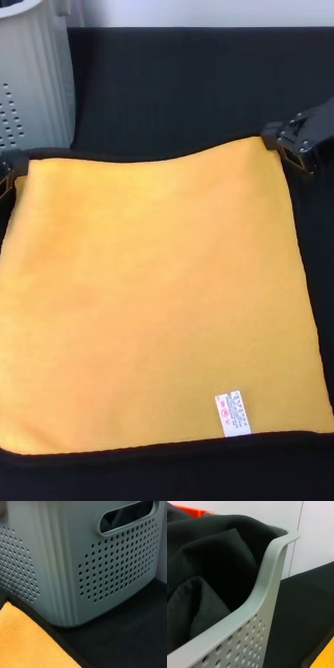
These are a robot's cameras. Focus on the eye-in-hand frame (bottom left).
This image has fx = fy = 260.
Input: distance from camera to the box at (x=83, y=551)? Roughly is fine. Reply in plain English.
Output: The photo places the box at (x=83, y=551) at a depth of 327 millimeters.
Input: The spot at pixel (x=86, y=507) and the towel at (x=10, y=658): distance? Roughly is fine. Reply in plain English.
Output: In the real scene, the spot at pixel (x=86, y=507) and the towel at (x=10, y=658) are separated by 201 millimeters, point to point.
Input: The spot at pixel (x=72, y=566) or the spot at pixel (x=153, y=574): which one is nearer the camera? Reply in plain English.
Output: Checking the spot at pixel (x=72, y=566) against the spot at pixel (x=153, y=574), the one with less depth is the spot at pixel (x=72, y=566).
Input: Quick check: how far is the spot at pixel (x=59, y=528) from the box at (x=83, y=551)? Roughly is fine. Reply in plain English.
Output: The Euclidean distance from the spot at pixel (x=59, y=528) to the box at (x=83, y=551) measures 46 millimeters.
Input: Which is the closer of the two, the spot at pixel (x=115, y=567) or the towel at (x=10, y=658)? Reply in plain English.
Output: Between the towel at (x=10, y=658) and the spot at pixel (x=115, y=567), the nearer to the camera turns out to be the towel at (x=10, y=658).
